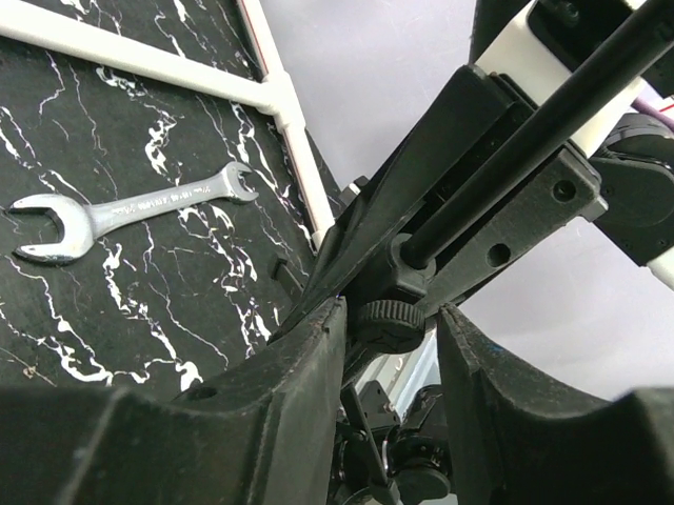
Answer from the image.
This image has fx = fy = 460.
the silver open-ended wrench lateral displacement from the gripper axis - Left 0.21 meters
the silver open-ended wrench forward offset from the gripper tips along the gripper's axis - 0.13 meters
